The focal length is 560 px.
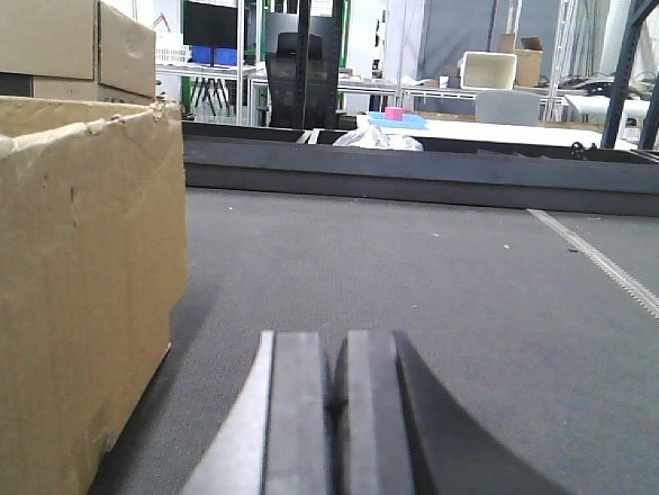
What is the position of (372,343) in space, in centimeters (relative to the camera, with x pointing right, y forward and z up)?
(0.8, 10.6, -1.8)

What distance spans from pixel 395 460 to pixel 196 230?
702 millimetres

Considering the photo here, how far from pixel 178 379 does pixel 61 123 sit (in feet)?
0.667

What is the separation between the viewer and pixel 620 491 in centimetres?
33.8

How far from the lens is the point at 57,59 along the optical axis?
0.923 meters

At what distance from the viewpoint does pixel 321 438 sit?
8.4cm

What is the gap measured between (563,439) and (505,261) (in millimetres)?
345

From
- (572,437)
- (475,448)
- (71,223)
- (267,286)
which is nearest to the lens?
(475,448)

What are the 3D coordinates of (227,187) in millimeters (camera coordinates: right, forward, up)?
(-176, 959, 104)

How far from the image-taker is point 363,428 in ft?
0.284

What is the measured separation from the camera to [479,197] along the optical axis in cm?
96.2

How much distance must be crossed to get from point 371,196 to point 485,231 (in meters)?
0.221

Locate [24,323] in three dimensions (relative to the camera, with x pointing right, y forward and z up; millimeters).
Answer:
(-115, 213, -28)

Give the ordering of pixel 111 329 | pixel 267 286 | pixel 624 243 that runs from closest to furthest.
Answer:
pixel 111 329, pixel 267 286, pixel 624 243

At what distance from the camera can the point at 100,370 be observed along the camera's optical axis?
0.981ft

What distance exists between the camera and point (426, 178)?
3.117 ft

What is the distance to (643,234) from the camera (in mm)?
844

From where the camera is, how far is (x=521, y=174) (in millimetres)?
948

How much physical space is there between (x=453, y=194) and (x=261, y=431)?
2.985 feet

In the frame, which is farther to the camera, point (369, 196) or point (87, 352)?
point (369, 196)

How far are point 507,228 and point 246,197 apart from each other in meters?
0.417

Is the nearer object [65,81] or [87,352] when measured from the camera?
[87,352]

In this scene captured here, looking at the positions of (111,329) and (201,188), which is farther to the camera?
(201,188)
